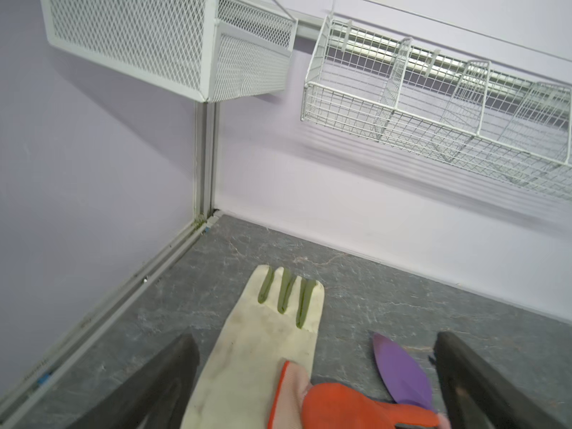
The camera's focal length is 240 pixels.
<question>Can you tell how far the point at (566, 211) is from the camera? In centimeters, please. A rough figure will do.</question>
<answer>The point at (566, 211) is at a depth of 44 cm.</answer>
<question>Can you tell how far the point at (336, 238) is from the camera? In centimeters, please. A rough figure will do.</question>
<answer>The point at (336, 238) is at a depth of 58 cm.</answer>
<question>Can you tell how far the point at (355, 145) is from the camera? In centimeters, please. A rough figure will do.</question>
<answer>The point at (355, 145) is at a depth of 49 cm.</answer>
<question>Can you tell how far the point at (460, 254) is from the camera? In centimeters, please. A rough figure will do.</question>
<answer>The point at (460, 254) is at a depth of 52 cm.</answer>
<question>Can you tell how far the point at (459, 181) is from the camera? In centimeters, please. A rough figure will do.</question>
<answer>The point at (459, 181) is at a depth of 47 cm.</answer>
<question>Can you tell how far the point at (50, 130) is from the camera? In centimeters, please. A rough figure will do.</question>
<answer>The point at (50, 130) is at a depth of 26 cm.</answer>
